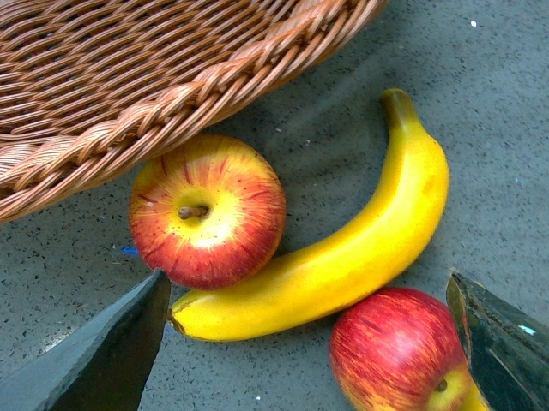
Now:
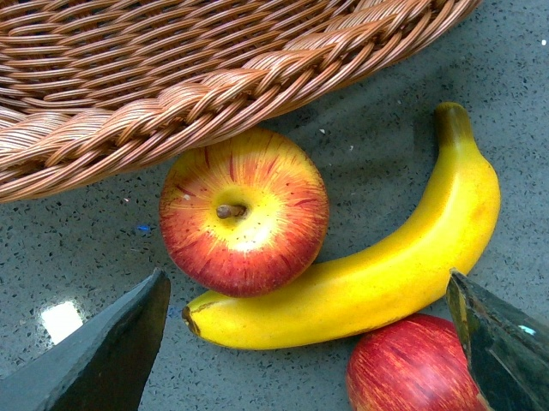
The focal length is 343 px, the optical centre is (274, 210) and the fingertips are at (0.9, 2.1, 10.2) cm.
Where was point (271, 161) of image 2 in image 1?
[222, 162]
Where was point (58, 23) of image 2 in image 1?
[16, 62]
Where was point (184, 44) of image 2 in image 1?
[136, 66]
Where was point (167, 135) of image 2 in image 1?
[122, 150]
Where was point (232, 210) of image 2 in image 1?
[192, 211]
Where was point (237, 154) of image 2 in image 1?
[190, 159]
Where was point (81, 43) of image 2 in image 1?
[40, 77]
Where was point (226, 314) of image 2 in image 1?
[205, 310]
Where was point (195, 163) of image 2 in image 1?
[153, 172]
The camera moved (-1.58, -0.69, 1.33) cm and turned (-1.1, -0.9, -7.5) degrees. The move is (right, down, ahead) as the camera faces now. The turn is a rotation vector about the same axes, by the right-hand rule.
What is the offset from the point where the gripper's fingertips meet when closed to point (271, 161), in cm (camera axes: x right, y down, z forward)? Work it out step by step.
Same point in image 1: (222, 162)
Lens distortion: small
With the camera's turn undone = (222, 162) rotated by (1.1, 0.9, 7.5) degrees = (234, 149)
Parallax in x = 234 − 271 = -37 px
Pixels from centre = 234 − 274 = -40 px
Depth = (focal length × move right − pixels from centre × move ahead) ÷ parallax = (343 × (-1.58) − (-40) × 1.33) ÷ (-37) = (-541.94 − (-53.2)) ÷ (-37) = -488.74 ÷ (-37) = 13.2 cm
Right of the camera = (x − centre x) × depth ÷ focal length = (271 − 274) × 13.2 ÷ 343 = -0.1 cm
Down from the camera = (y − centre y) × depth ÷ focal length = (161 − 210) × 13.2 ÷ 343 = -1.9 cm
Offset = (right, down, depth) − fingertips = (-0.1, -1.9, 13.2) − (0.9, 2.1, 10.2) = (-1.0, -4.0, 3.0) cm
Between the fingers? no
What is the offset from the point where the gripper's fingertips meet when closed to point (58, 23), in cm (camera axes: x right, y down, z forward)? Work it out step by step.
Same point in image 1: (16, 62)
Lens distortion: small
With the camera's turn undone = (16, 62) rotated by (1.1, 0.9, 7.5) degrees = (44, 24)
Parallax in x = 44 − 58 = -14 px
Pixels from centre = 44 − 274 = -230 px
Depth = (focal length × move right − pixels from centre × move ahead) ÷ parallax = (343 × (-1.58) − (-230) × 1.33) ÷ (-14) = (-541.94 − (-305.9)) ÷ (-14) = -236.04 ÷ (-14) = 16.9 cm
Right of the camera = (x − centre x) × depth ÷ focal length = (58 − 274) × 16.9 ÷ 343 = -10.6 cm
Down from the camera = (y − centre y) × depth ÷ focal length = (23 − 210) × 16.9 ÷ 343 = -9.2 cm
Offset = (right, down, depth) − fingertips = (-10.6, -9.2, 16.9) − (0.9, 2.1, 10.2) = (-11.5, -11.3, 6.7) cm
Between the fingers? no
